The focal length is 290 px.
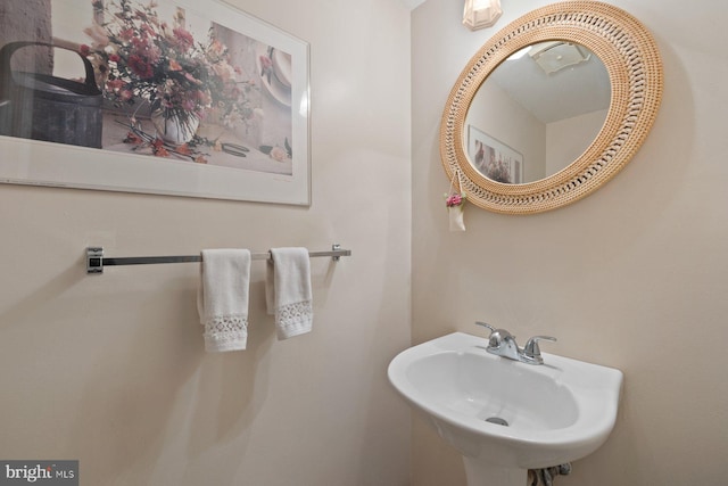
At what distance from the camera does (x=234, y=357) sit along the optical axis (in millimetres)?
906

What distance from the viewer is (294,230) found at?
40.3 inches

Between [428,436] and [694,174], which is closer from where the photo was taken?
[694,174]

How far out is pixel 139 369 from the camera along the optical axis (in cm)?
76

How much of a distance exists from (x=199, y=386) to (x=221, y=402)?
9 cm

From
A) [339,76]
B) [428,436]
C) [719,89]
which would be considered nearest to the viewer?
[719,89]

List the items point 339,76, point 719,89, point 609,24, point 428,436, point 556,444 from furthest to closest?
point 428,436
point 339,76
point 609,24
point 719,89
point 556,444

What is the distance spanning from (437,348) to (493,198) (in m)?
0.60

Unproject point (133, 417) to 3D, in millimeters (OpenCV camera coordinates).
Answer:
(-598, 452, 751)

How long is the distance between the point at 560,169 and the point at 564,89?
0.28 metres

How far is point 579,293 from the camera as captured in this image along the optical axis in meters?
0.93

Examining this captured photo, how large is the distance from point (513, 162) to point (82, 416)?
146cm

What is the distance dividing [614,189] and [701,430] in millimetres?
667

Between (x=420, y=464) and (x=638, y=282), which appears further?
(x=420, y=464)

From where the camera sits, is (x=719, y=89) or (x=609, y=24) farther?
(x=609, y=24)

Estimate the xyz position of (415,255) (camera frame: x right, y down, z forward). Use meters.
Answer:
(0.25, 0.06, 1.40)

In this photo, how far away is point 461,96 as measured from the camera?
3.88ft

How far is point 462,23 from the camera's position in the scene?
1.19 meters

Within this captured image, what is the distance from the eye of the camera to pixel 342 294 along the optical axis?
45.8 inches

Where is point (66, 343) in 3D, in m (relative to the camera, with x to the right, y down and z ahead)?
(-0.69, 0.23, 0.67)

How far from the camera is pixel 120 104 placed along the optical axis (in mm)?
726

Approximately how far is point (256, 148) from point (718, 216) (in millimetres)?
1276

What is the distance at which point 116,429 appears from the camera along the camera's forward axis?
733 millimetres
